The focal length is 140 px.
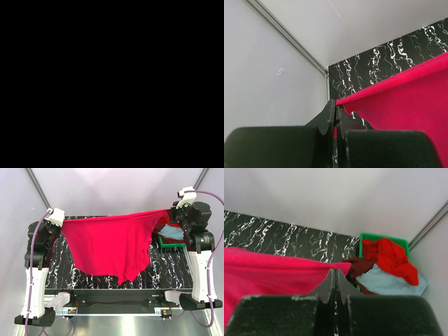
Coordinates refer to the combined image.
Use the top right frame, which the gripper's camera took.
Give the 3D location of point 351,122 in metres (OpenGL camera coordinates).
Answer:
(0.010, -0.024, -0.088)

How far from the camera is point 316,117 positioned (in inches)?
3.75

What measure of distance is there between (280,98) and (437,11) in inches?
27.55

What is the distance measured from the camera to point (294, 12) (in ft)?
1.758

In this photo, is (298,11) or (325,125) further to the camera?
(298,11)

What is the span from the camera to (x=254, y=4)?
0.479 metres

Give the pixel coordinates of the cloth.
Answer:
(410,95)

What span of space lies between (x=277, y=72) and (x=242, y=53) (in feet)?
0.413

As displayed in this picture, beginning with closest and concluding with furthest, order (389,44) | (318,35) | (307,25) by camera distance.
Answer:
(307,25)
(318,35)
(389,44)

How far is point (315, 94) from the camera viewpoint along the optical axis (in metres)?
0.686

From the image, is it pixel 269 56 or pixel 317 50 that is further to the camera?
pixel 317 50

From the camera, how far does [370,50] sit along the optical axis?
718 millimetres

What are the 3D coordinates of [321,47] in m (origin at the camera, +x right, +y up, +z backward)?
(-0.071, 0.174, -0.693)

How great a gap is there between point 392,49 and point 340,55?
0.828 ft

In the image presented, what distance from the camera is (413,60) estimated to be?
58.0 cm

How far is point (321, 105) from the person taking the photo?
2.291 ft

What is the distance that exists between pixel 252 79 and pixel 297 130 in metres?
0.438

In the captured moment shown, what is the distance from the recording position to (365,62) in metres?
0.696
